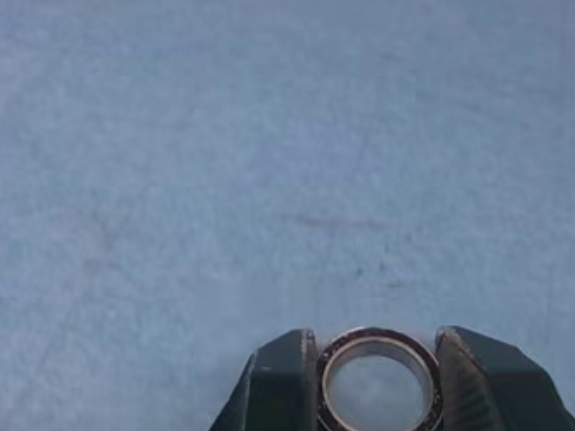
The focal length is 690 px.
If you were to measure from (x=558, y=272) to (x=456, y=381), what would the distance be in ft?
0.135

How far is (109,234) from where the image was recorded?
0.121m

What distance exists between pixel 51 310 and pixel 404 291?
5.8 cm

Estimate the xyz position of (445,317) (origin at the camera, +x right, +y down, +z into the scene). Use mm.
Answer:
(26, 17, 111)

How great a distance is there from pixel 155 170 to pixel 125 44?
4.1cm

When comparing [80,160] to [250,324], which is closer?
[250,324]

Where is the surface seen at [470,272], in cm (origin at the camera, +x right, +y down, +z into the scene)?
(3.2, 1.0, 11.8)

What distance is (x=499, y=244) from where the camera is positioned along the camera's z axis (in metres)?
0.122

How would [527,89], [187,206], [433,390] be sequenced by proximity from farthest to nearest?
[527,89]
[187,206]
[433,390]

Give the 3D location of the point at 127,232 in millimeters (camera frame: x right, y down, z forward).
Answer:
(-28, 3, 121)

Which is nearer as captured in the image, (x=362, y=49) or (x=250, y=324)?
(x=250, y=324)

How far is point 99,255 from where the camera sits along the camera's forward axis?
4.62 inches

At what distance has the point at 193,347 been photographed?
4.16 inches

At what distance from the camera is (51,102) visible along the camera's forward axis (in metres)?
0.144

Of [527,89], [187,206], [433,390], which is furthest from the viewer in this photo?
[527,89]

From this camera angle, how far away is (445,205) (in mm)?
128

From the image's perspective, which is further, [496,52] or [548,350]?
[496,52]

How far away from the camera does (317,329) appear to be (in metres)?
0.109

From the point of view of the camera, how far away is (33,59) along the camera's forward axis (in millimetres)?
154

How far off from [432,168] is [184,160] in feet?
0.157

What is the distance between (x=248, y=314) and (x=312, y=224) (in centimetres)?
2.2

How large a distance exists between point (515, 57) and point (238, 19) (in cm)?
6.5

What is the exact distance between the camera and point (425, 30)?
0.550 feet
